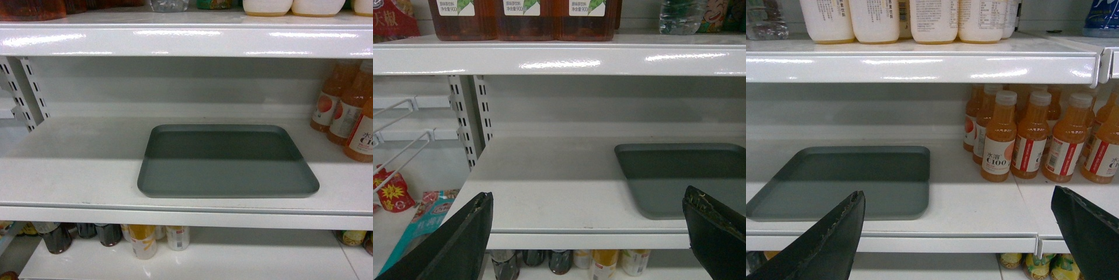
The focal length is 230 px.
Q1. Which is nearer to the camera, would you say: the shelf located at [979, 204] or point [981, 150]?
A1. shelf located at [979, 204]

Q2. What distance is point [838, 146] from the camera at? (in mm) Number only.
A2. 631

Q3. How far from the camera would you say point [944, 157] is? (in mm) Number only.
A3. 603

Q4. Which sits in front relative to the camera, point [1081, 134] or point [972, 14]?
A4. point [972, 14]

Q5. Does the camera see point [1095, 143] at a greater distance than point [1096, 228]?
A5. Yes

